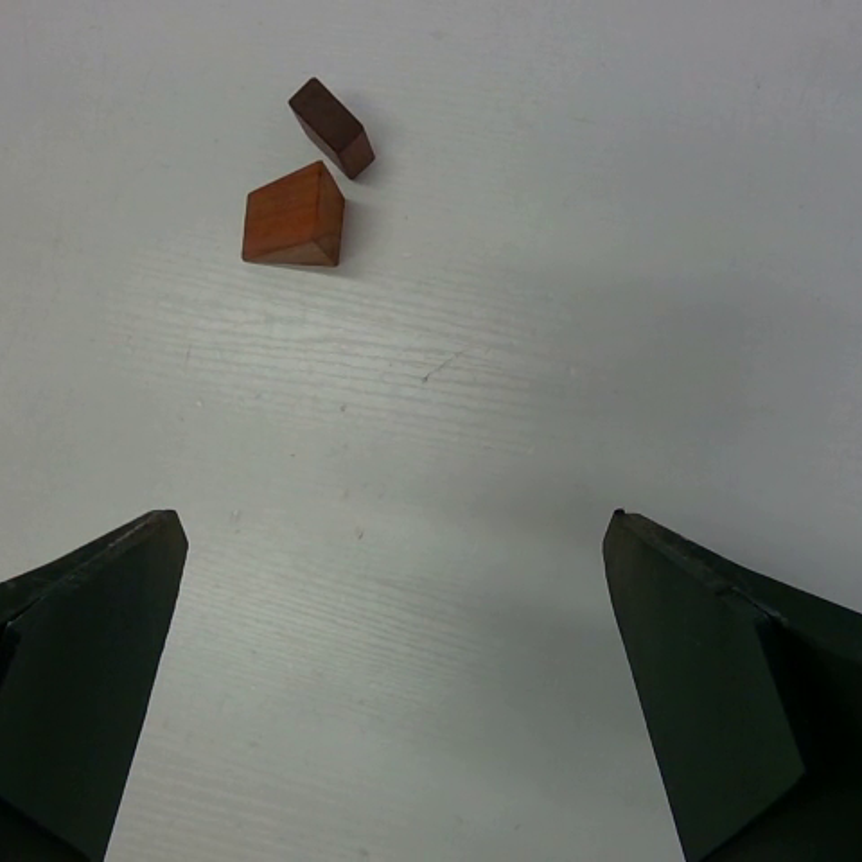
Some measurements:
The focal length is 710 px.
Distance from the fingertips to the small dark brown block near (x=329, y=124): 18 cm.
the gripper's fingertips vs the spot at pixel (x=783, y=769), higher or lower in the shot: Higher.
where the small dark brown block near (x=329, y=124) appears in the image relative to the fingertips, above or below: Above.
